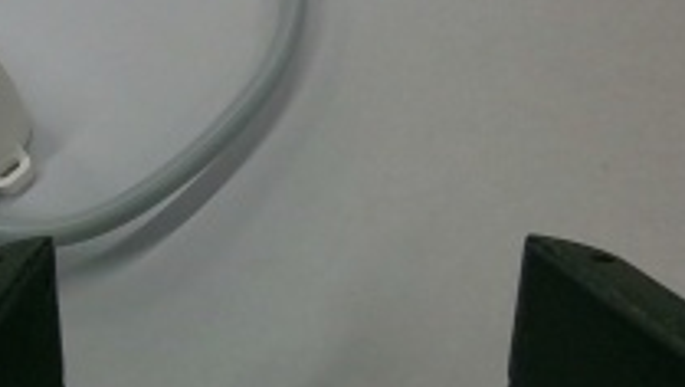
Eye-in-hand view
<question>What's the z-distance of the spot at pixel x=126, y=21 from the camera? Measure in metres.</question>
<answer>The spot at pixel x=126, y=21 sits about 0.221 m away.</answer>
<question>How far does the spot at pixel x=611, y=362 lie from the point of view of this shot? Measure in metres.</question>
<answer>0.085 m from the camera.</answer>
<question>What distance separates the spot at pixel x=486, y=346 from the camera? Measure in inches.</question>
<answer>Maybe 6.5 in.</answer>
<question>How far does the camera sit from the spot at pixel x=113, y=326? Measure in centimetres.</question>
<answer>It's about 16.4 cm away.</answer>
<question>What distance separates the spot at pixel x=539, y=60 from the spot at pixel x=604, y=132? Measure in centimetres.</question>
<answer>Somewhere around 2.9 cm.</answer>
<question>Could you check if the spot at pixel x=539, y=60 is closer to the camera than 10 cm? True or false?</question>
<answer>false</answer>
